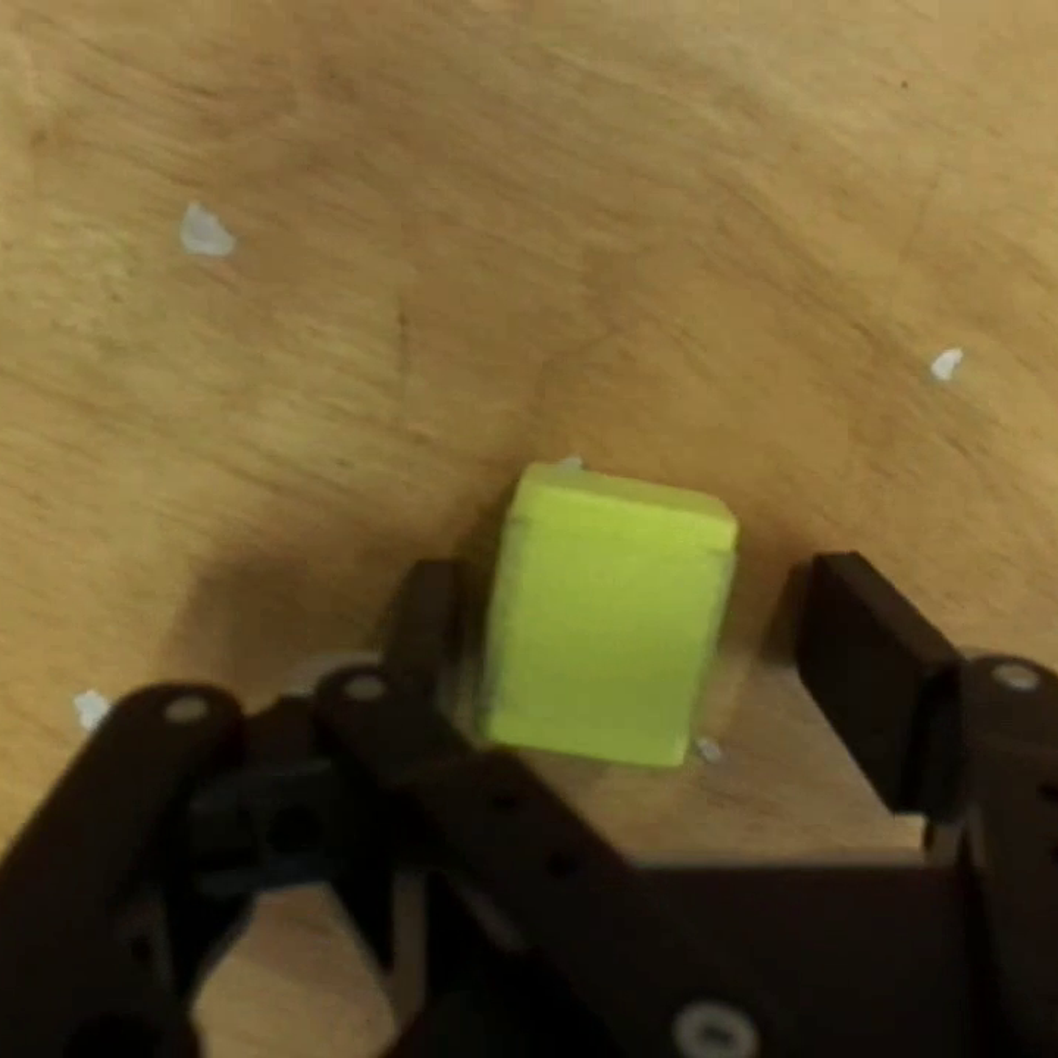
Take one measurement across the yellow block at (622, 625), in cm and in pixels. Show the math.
True size ≈ 3.4 cm
Edge pixels: (486, 588), (714, 650)
Size in the image = sqrt((714 - 486)^2 + (650 - 588)^2) = 236 px
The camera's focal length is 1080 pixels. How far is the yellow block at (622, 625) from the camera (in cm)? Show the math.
Distance from the camera = focal length * true size / size in the image = 1080 * 3.4 / 236 = 15.6 cm
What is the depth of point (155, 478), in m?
0.168
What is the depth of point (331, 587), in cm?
17.3
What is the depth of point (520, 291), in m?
0.166
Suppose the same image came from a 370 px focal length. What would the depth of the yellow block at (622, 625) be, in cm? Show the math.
Distance from the camera = focal length * true size / size in the image = 370 * 3.4 / 236 = 5.3 cm
